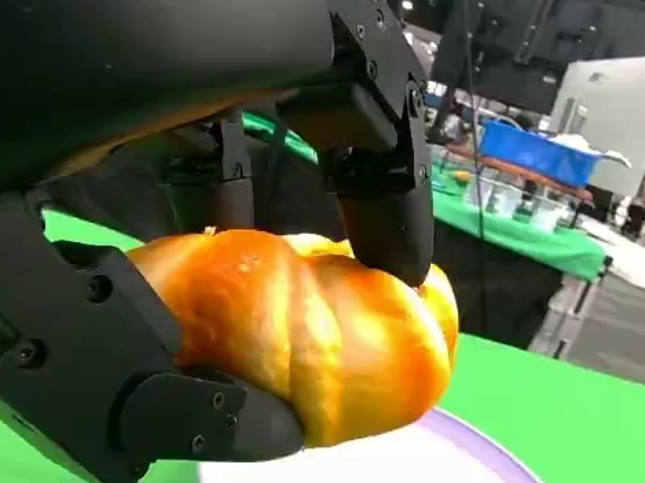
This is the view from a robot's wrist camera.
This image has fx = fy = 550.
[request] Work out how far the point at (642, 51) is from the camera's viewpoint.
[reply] 2116 mm
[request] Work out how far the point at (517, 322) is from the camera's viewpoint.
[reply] 1068 mm
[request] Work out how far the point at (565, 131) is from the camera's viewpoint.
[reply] 1559 mm
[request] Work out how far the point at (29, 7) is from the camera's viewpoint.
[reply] 58 mm
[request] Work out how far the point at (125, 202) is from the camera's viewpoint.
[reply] 976 mm
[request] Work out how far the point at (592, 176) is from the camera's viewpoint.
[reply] 1162 mm
